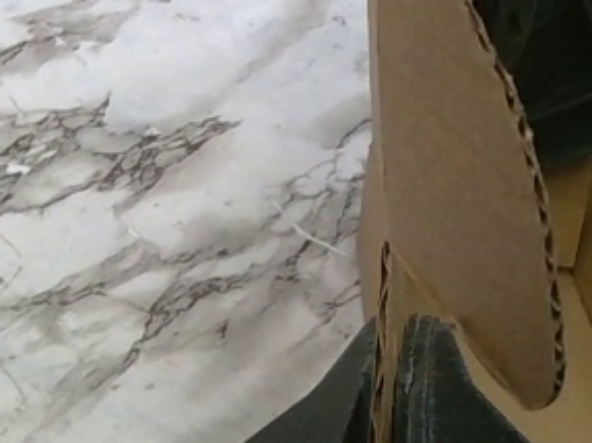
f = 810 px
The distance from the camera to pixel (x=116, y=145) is 36 centimetres.
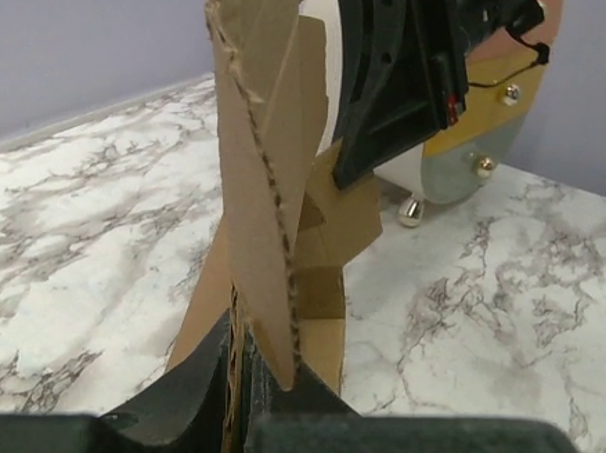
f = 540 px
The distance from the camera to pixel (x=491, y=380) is 40 centimetres.
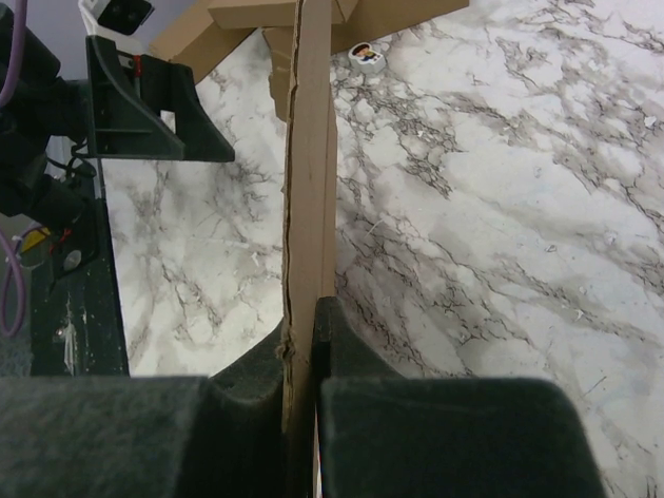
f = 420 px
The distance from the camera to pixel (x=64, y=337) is 50 centimetres.
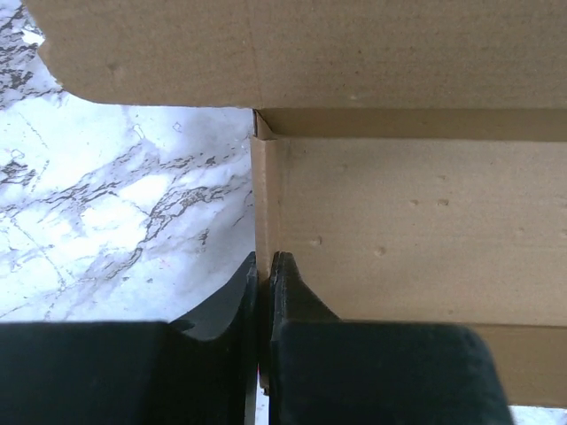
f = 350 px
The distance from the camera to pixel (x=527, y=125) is 13 centimetres.
